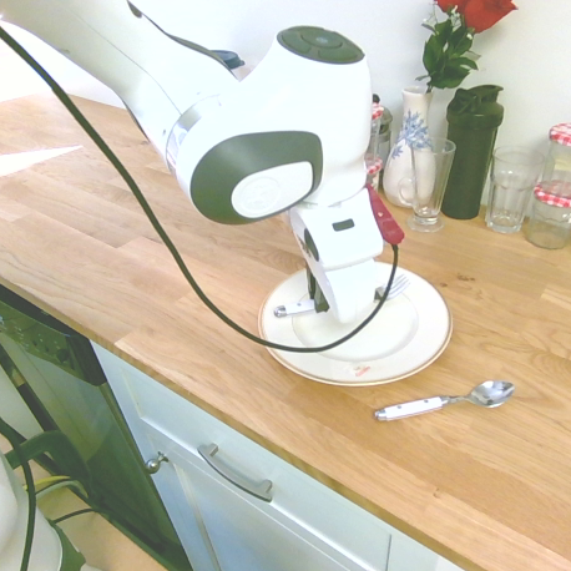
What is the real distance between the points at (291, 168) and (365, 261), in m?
0.133
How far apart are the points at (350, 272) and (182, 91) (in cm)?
20.9
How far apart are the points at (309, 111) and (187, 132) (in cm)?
9.2
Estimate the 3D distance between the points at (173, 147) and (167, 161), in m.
0.026
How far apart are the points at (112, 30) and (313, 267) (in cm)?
27.9
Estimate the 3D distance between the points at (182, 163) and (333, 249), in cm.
14.8
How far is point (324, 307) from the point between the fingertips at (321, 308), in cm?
1.6
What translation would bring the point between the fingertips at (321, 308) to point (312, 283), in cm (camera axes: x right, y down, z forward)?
-0.9, -3.2, -4.4
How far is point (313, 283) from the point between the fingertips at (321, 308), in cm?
6.0
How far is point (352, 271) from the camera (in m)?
0.471
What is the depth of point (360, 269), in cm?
47.4
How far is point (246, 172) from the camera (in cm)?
35.7
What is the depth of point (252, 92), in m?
0.362
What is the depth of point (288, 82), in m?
0.362
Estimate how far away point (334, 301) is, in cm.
48.2
